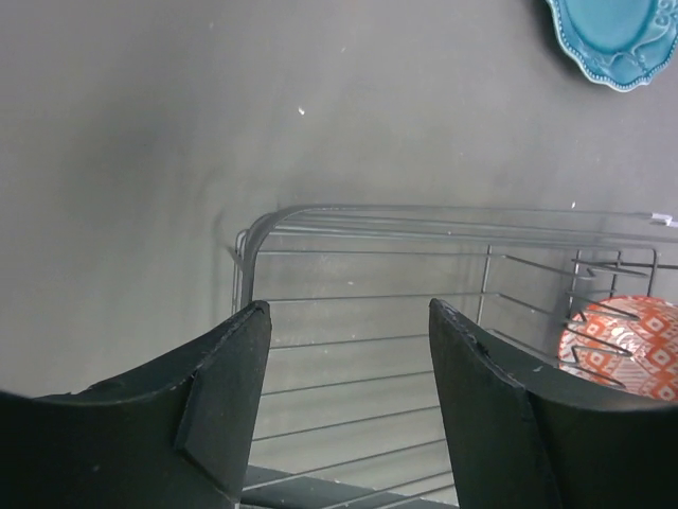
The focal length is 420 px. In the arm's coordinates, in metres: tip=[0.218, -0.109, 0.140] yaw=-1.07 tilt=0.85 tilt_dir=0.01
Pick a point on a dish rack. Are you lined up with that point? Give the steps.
Dish rack: at (350, 276)
Spot straight below the gripper: (253, 259)
Error right in the image ≈ 0.069 m
Error up in the image ≈ -0.017 m
Image right, in the arm's axes = (cos(yaw), sin(yaw)) = (cos(-1.07), sin(-1.07)) = (0.480, -0.877)
Image up, in the arm's axes = (-sin(yaw), cos(yaw)) = (0.877, 0.480)
Move = error right × image right + error up × image up = 0.069 × (0.480, -0.877) + (-0.017) × (0.877, 0.480) = (0.018, -0.069) m
New position = tip + move = (0.218, -0.109) + (0.018, -0.069) = (0.236, -0.178) m
Distance to move = √(0.018² + (-0.069)²) = 0.071 m
Lined up (within 0.02 m)? 0.071 ≥ 0.02, so no
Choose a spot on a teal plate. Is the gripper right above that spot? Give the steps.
Teal plate: at (620, 41)
Spot straight below the gripper: (253, 259)
Error right in the image ≈ 0.333 m
Error up in the image ≈ 0.176 m
Image right, in the arm's axes = (cos(yaw), sin(yaw)) = (cos(-1.07), sin(-1.07)) = (0.480, -0.877)
Image up, in the arm's axes = (-sin(yaw), cos(yaw)) = (0.877, 0.480)
Move = error right × image right + error up × image up = 0.333 × (0.480, -0.877) + 0.176 × (0.877, 0.480) = (0.314, -0.208) m
New position = tip + move = (0.218, -0.109) + (0.314, -0.208) = (0.532, -0.317) m
Distance to move = √(0.314² + (-0.208)²) = 0.377 m
Lined up (within 0.02 m)? 0.377 ≥ 0.02, so no
